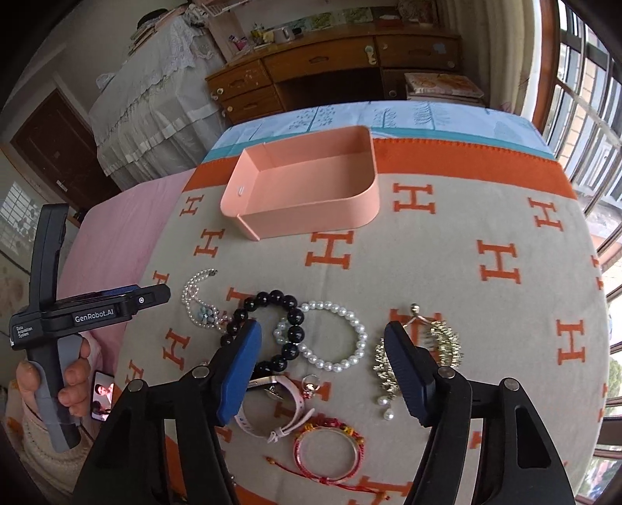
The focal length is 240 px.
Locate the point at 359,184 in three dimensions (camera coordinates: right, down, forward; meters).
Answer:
(0.045, -0.095, 0.265)

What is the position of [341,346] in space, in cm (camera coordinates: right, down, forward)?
(1.7, 6.9, 19.5)

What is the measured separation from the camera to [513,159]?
0.226 metres

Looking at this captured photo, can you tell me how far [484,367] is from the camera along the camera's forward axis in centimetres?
15.0

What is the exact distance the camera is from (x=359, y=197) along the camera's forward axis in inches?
7.99

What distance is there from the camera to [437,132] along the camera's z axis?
0.282 metres

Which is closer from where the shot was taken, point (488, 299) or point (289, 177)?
point (488, 299)

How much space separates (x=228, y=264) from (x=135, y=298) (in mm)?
128

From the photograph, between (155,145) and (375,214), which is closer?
(375,214)

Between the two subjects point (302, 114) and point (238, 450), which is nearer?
point (238, 450)

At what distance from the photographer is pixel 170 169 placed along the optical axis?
1338 mm

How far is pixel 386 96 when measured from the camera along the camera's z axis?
0.824 meters

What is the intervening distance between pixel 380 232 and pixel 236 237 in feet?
0.577

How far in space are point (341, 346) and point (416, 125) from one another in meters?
0.332

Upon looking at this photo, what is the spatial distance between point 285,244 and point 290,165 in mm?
134

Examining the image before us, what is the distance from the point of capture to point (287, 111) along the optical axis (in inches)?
40.17

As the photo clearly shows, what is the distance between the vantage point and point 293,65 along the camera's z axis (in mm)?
759

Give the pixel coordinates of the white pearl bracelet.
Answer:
[334, 336]
